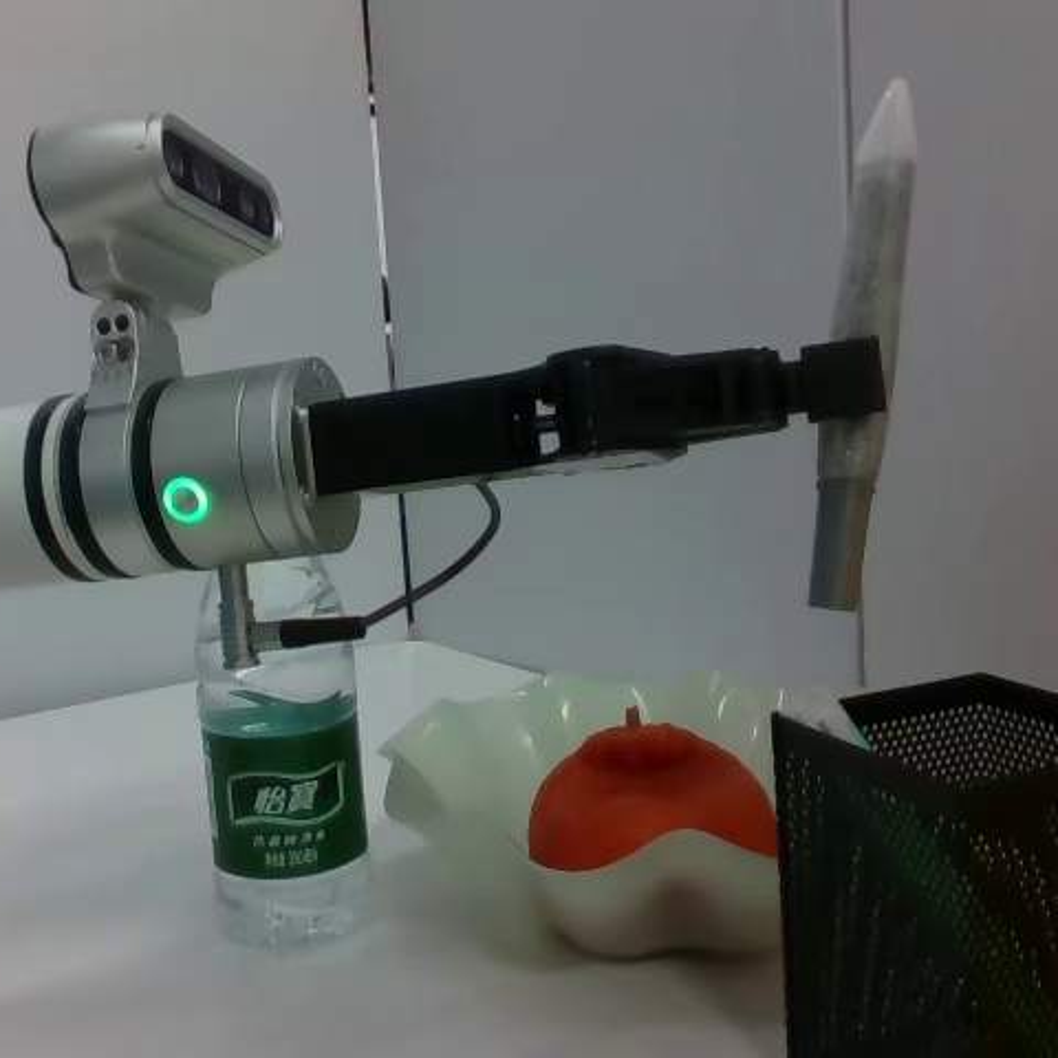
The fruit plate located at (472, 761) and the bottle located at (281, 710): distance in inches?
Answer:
Approx. 5 inches
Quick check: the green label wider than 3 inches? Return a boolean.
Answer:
False
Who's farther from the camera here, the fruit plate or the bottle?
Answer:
The fruit plate
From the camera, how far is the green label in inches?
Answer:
Approx. 19 inches
